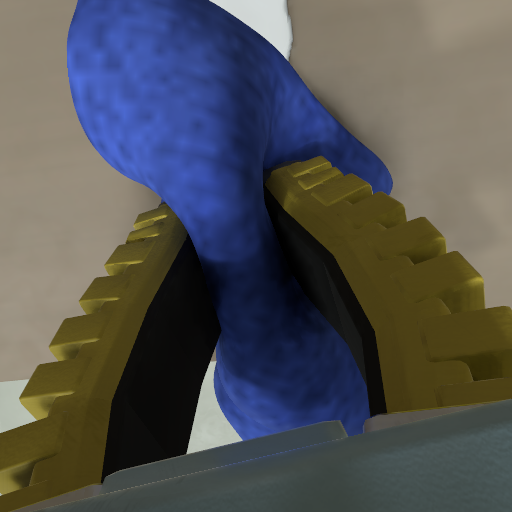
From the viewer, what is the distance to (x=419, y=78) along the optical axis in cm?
19.1

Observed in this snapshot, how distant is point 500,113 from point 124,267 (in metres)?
0.162

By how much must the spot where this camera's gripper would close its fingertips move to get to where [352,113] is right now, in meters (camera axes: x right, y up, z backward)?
(0.042, 0.050, -0.057)

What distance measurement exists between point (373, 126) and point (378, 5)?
0.045 meters

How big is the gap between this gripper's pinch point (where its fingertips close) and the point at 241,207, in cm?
3.2

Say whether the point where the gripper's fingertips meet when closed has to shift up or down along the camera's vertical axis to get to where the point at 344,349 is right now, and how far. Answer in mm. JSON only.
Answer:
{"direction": "down", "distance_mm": 33}

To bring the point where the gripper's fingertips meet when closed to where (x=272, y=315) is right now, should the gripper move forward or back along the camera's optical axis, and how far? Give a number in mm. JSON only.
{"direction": "back", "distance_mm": 27}

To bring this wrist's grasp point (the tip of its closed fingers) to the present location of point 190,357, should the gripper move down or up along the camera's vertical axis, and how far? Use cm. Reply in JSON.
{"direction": "down", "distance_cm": 3.1}

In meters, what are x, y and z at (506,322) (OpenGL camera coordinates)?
(0.035, -0.009, -0.068)

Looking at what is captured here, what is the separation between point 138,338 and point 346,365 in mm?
60

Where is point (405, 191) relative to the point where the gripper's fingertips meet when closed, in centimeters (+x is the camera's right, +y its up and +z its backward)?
(6.6, 1.9, -6.4)

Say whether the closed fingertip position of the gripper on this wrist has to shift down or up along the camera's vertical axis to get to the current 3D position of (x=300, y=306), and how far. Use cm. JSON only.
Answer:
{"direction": "down", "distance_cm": 2.0}

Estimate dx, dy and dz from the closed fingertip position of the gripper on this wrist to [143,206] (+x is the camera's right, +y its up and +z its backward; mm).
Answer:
(-47, 14, -73)

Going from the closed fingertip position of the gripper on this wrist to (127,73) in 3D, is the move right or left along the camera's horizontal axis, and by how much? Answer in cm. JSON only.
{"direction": "left", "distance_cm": 2.6}

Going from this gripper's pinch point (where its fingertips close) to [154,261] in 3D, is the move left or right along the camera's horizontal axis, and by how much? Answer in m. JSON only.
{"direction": "left", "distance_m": 0.021}

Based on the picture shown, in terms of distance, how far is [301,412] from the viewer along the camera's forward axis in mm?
124

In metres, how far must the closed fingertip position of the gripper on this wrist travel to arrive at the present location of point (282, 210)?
0.026

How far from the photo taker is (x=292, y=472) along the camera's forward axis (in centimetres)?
4.9

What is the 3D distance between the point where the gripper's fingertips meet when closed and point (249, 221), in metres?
0.031

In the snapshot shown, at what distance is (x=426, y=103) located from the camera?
194 mm
